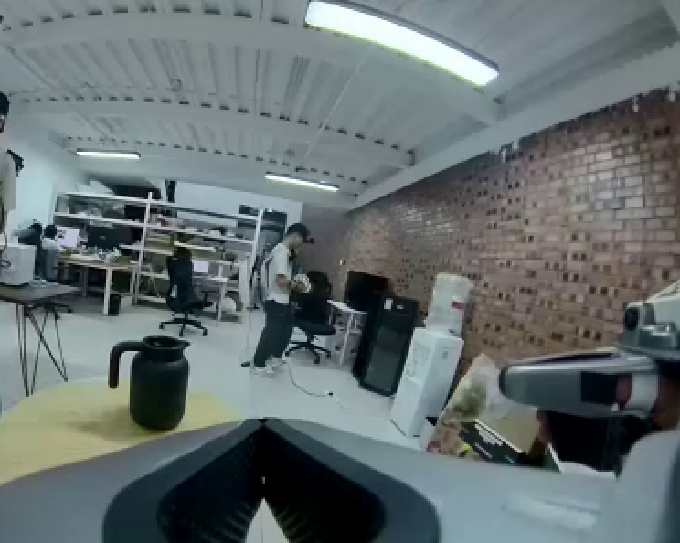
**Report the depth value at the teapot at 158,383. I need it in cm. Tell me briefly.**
Relative to the camera, the teapot at 158,383 sits at a depth of 46.8cm.

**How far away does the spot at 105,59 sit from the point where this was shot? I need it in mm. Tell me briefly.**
In this image, the depth of the spot at 105,59 is roughly 1794mm.

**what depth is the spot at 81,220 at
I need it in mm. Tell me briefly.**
The spot at 81,220 sits 3653mm from the camera.

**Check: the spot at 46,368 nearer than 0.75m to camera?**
no

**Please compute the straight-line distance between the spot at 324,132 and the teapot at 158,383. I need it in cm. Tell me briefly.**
A string stretched from the spot at 324,132 to the teapot at 158,383 would measure 357.9cm.

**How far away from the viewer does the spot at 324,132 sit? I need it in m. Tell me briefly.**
The camera is separated from the spot at 324,132 by 3.408m.

